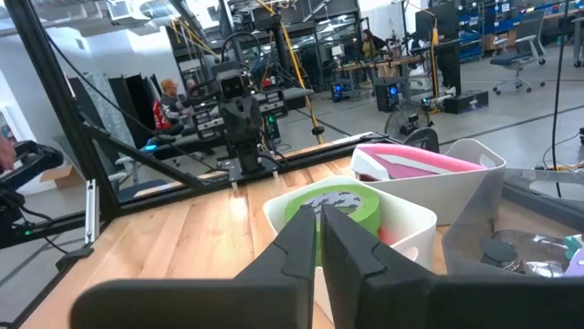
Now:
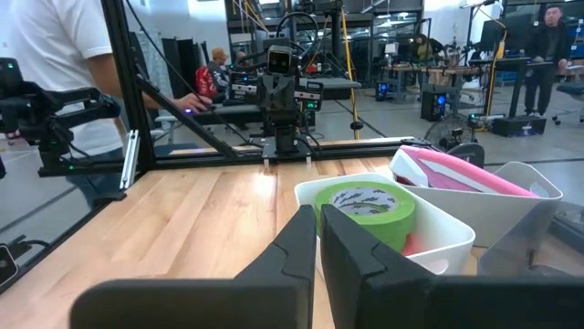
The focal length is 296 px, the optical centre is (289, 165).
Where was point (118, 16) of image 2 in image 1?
[50, 66]
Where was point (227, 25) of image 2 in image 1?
[174, 54]
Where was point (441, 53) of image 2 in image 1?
[384, 47]
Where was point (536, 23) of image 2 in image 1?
[460, 7]
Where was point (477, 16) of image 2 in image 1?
[408, 9]
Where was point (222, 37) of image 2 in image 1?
[170, 68]
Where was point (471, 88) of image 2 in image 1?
[417, 74]
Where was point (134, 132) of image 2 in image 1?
[91, 181]
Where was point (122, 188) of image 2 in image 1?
[88, 243]
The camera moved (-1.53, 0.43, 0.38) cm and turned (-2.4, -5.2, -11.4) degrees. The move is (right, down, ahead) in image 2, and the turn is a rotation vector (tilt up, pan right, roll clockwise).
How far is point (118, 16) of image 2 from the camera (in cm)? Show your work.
Match in image 1: (50, 66)
Lens distortion: small
With the camera's turn undone = (50, 66) rotated by (2.4, 5.2, 11.4) degrees = (111, 18)
Shift in x = 111 − 118 = -7 px, too small to triangulate
Depth ≈ 63.2 cm
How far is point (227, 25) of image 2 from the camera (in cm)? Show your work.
Match in image 1: (174, 54)
Lens distortion: small
With the camera's turn undone = (174, 54) rotated by (2.4, 5.2, 11.4) degrees = (227, 25)
Shift in x = 227 − 227 = 0 px, too small to triangulate
Depth ≈ 420.8 cm
